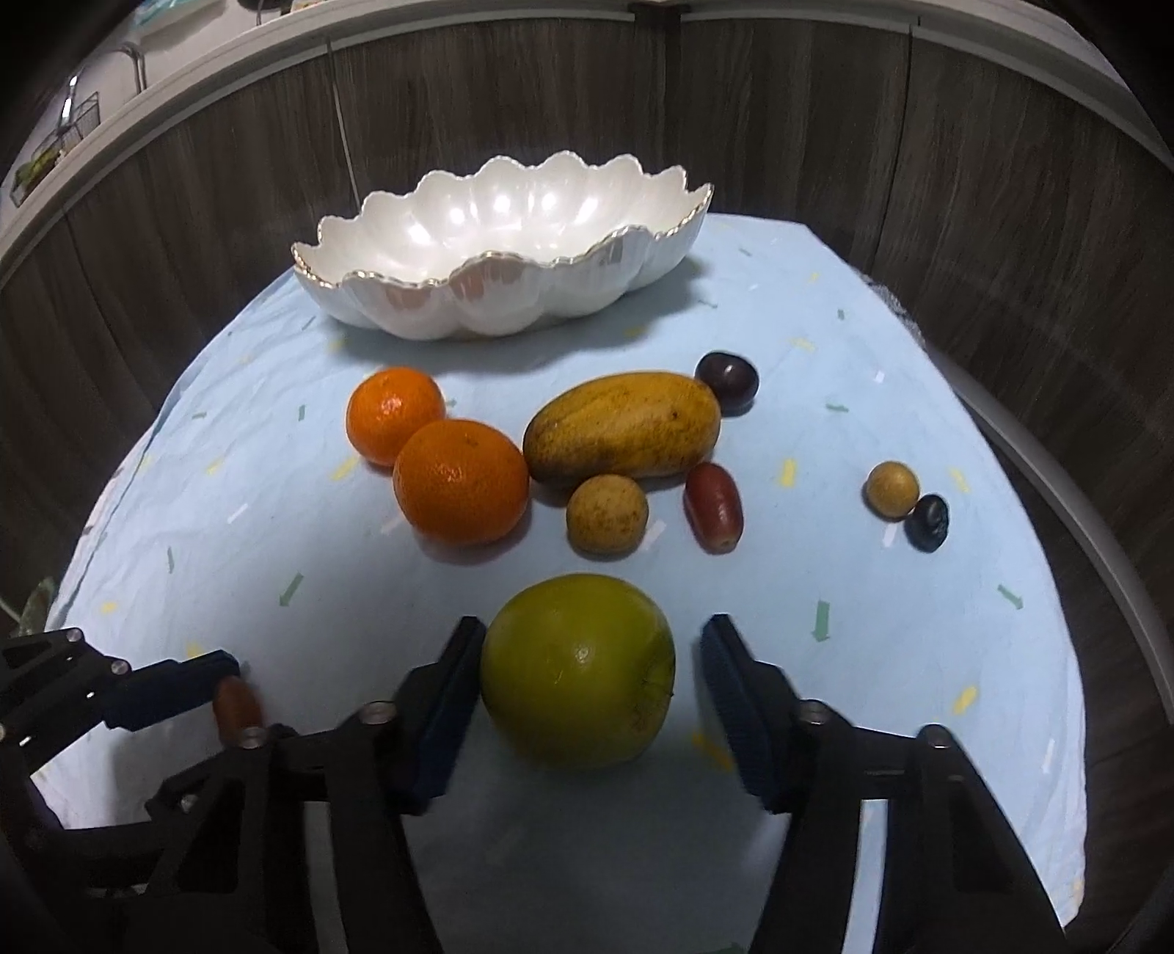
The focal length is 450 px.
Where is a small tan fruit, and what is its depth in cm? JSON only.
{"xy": [608, 514], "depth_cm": 14.1}
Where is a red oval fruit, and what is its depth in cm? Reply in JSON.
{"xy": [715, 506], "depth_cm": 14.8}
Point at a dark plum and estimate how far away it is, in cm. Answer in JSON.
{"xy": [726, 381], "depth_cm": 18.3}
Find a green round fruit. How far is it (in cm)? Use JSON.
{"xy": [580, 679], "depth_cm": 8.5}
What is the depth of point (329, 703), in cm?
11.8
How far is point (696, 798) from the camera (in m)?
0.101
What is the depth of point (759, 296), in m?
0.268
